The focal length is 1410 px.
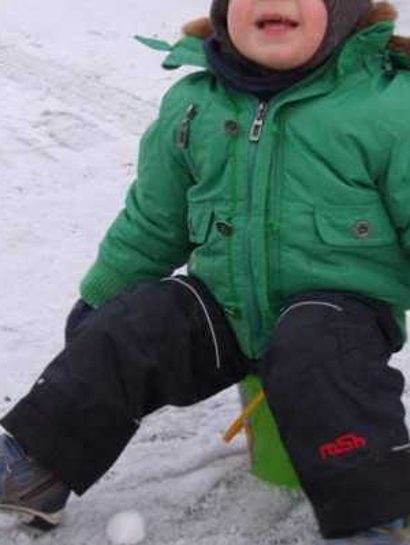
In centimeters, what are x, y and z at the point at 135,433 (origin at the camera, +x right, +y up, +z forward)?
(-12, -27, 238)

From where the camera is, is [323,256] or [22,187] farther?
[22,187]

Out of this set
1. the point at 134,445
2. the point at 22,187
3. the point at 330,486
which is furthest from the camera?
the point at 22,187

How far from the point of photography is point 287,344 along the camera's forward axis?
2005mm

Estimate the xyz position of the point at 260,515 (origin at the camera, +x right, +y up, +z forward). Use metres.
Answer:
(0.09, -0.38, 2.20)

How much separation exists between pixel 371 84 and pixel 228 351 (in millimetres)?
466

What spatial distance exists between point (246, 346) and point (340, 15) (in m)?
0.52

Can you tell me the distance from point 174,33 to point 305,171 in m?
2.75

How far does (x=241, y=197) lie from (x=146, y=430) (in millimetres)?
558

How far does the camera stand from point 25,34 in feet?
15.9

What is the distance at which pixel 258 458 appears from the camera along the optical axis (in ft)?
7.45

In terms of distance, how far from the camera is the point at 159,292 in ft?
7.13

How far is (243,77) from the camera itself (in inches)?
84.0

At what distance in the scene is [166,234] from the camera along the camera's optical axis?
7.56ft

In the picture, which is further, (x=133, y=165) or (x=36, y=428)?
(x=133, y=165)

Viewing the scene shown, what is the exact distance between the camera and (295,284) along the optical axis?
2094 mm

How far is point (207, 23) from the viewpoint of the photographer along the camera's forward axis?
2302 millimetres

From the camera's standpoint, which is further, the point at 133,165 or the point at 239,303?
the point at 133,165

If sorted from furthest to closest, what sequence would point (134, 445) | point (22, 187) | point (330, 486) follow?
1. point (22, 187)
2. point (134, 445)
3. point (330, 486)

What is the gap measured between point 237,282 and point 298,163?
8.2 inches

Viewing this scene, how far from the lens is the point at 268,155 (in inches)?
82.1

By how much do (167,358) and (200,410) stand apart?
43cm

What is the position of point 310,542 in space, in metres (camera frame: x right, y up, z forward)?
(0.16, -0.40, 2.11)
